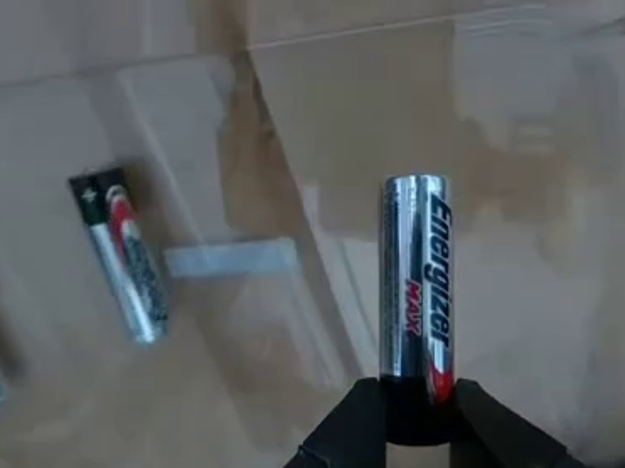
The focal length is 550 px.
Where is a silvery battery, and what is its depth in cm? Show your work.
Location: (416, 271)
Edges: (416, 175), (416, 379)
Span in pixels = 379 - 175 = 204 px
Actual span ≈ 3.6 cm
Distance = focal length * actual span / span in pixels = 550 * 3.6 / 204 = 9.7 cm
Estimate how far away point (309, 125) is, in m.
0.146
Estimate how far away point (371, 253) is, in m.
0.159
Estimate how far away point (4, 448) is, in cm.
19.7
